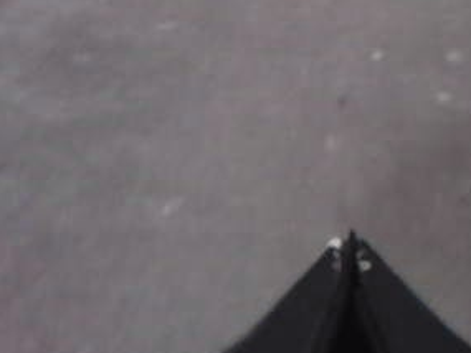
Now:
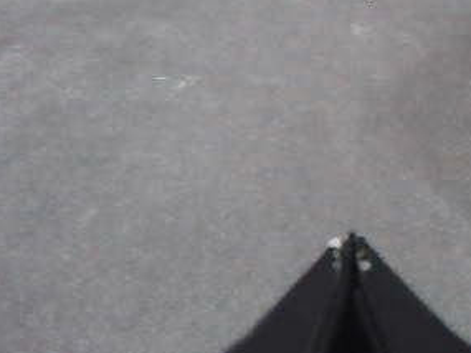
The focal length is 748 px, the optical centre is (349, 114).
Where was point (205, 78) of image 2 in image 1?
[190, 200]
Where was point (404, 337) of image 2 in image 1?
on the gripper
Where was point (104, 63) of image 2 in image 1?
[95, 187]
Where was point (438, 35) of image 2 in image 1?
[406, 146]
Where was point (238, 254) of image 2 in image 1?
out of view
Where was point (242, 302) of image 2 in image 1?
out of view
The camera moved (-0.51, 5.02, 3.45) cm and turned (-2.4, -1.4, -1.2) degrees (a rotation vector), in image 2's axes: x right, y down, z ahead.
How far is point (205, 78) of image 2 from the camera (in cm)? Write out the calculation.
Match in image 1: (190, 200)
Lens distortion: small
With the camera's turn undone = (190, 200) rotated by (2.4, 1.4, 1.2) degrees = (208, 165)
Parallax in y = 165 - 78 = 87 px
Pixels from centre = 165 - 114 = 51 px
Depth = (focal length * move down - pixels from centre * move ahead) / parallax = (748 * 5.02 - 51 * 3.45) / 87 = (3754.96 - 175.95) / 87 = 3579.01 / 87 = 41.1 cm
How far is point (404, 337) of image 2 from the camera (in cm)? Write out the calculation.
Match in image 1: it moves with the camera, so can't triangulate
Depth ~ 9.4 cm
